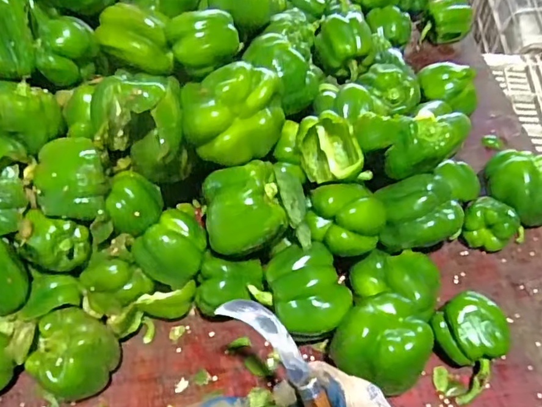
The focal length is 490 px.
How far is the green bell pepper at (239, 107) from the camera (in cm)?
50.7
